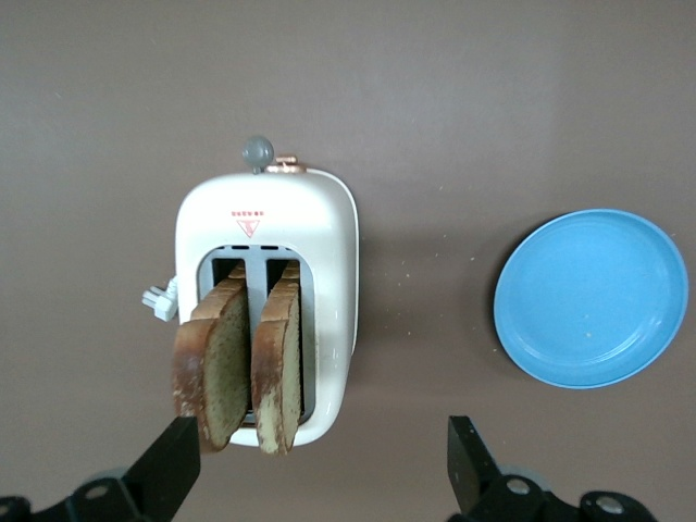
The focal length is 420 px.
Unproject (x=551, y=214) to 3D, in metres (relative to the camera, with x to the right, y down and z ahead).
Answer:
(0.214, -0.054, 0.447)

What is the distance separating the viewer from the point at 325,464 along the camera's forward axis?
1.749 feet

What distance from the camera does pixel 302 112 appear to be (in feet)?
1.443

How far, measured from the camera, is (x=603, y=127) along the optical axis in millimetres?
425

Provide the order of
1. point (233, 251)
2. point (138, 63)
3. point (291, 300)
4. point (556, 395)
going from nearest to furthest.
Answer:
point (291, 300), point (233, 251), point (138, 63), point (556, 395)

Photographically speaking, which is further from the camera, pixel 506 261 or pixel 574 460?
pixel 574 460

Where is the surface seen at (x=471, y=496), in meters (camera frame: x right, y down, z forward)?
(0.034, 0.065, 0.117)

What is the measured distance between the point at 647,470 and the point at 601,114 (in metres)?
0.423

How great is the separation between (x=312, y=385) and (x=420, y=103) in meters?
0.296

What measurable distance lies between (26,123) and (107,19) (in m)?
0.147

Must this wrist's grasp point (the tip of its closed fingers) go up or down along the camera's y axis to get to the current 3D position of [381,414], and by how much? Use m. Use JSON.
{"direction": "down", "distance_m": 0.120}

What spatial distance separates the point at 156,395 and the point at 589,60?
0.614 metres

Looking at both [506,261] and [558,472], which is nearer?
[506,261]

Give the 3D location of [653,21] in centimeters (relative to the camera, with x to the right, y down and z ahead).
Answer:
(28.9, -23.5, 40.2)

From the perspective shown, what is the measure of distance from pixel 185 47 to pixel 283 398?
37.7 centimetres

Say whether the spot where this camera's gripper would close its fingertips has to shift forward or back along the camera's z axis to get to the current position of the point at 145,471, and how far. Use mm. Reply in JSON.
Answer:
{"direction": "back", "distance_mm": 50}

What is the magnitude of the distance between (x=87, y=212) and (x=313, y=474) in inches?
16.51

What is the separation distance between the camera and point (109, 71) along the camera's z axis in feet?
1.452

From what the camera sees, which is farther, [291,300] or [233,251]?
[233,251]

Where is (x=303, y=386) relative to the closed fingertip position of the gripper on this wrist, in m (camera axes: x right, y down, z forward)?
(-0.028, 0.035, 0.174)

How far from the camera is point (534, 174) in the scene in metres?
0.439

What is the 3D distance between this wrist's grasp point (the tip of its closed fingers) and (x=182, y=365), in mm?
127

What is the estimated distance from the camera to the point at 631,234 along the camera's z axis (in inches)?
17.09

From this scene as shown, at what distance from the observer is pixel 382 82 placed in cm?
42.9

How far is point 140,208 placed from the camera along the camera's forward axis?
473 millimetres

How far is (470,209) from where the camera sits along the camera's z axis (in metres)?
0.452

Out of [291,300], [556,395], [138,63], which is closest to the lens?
[291,300]
